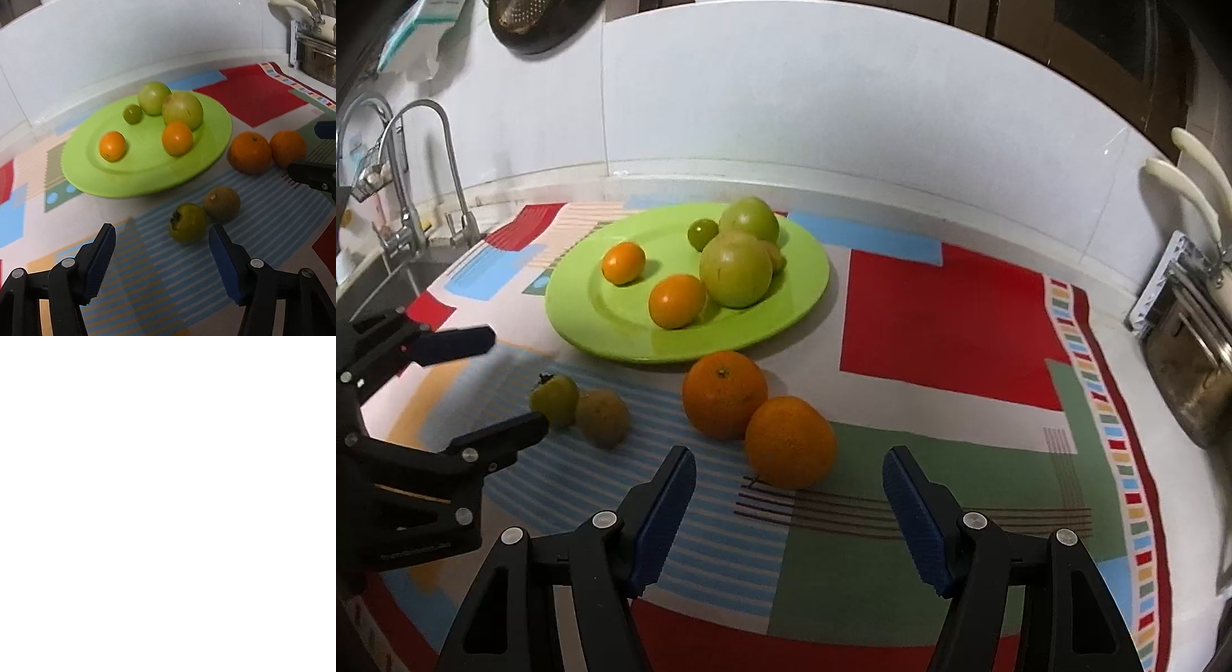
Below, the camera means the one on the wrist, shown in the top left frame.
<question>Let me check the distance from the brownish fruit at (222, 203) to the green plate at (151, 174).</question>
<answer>74 mm</answer>
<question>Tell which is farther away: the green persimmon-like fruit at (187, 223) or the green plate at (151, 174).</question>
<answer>the green plate</answer>
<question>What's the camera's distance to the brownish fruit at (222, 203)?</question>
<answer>128 mm</answer>
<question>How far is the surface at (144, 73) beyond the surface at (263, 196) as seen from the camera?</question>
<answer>165 mm</answer>
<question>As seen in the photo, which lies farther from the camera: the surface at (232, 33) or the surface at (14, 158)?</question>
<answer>the surface at (232, 33)</answer>
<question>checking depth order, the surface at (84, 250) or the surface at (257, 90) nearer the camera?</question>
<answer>the surface at (84, 250)</answer>
